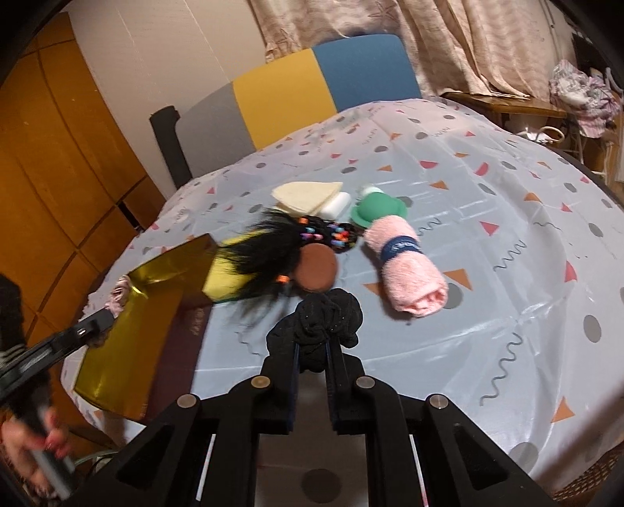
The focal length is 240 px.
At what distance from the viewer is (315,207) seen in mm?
322

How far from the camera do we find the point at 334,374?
8.1 cm

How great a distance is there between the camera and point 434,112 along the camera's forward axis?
1.529 ft

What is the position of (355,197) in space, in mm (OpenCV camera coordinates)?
(72, -118, 365)

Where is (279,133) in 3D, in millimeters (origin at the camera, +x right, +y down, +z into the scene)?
(-126, -580, 881)

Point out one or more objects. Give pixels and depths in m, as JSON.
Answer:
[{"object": "green hat", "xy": [376, 209], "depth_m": 0.287}, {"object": "rolled pink towel", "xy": [406, 269], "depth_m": 0.192}, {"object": "black scrunchie", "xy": [320, 324], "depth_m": 0.105}, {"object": "table", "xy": [507, 273], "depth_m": 0.185}]

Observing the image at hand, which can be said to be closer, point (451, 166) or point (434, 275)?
point (434, 275)

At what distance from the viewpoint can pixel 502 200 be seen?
24.7cm

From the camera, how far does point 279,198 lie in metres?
0.357

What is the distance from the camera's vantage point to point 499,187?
0.262 m

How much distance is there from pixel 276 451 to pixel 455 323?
18.4cm

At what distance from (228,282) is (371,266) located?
0.168 meters

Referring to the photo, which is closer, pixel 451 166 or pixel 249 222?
pixel 451 166

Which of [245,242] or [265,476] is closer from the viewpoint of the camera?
[265,476]

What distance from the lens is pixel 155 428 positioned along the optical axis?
4.9 centimetres

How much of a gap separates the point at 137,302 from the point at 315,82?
0.959 meters

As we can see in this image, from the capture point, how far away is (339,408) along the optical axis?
0.067 metres

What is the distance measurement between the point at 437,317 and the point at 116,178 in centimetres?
161.3
